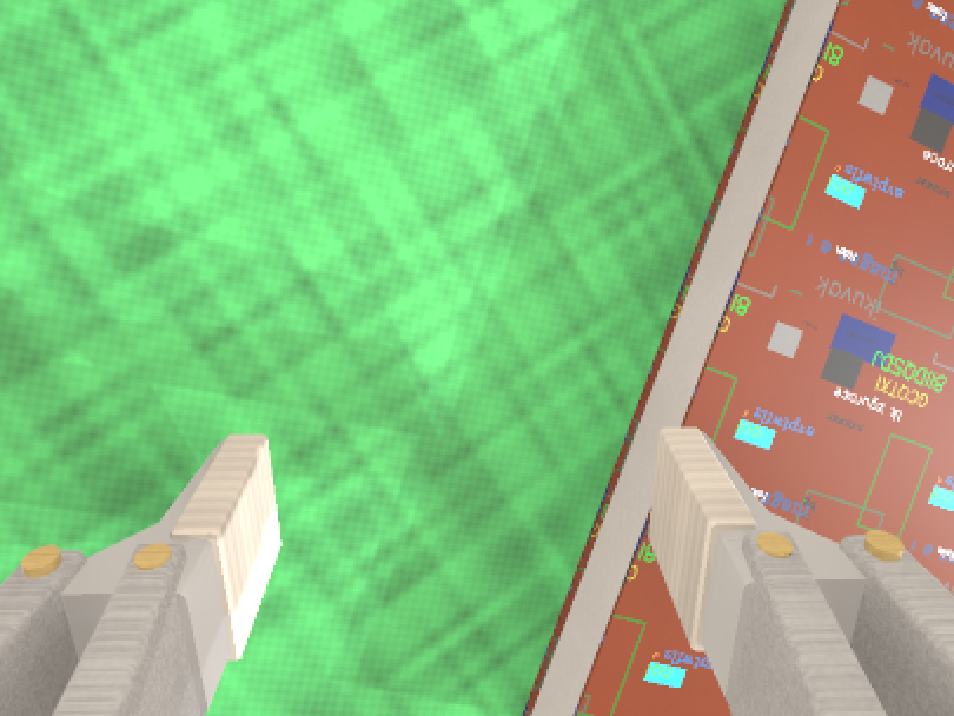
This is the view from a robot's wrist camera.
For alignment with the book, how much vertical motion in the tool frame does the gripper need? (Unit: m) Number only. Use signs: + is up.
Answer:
0.034
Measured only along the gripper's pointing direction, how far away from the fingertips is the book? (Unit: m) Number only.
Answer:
0.022
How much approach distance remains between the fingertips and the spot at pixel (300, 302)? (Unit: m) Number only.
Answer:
0.016
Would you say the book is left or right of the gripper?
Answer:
right
